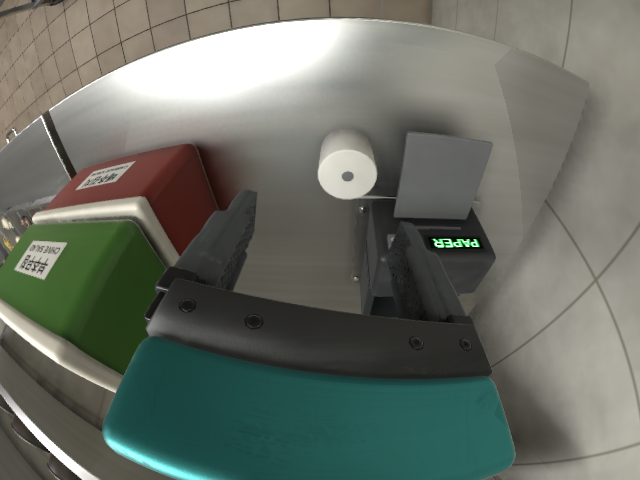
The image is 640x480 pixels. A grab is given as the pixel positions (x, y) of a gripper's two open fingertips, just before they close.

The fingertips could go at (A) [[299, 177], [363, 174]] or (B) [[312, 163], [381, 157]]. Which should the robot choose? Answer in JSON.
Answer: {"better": "B", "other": "finger_hits_object"}

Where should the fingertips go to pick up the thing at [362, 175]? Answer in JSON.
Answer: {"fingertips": [[310, 163], [383, 160]]}

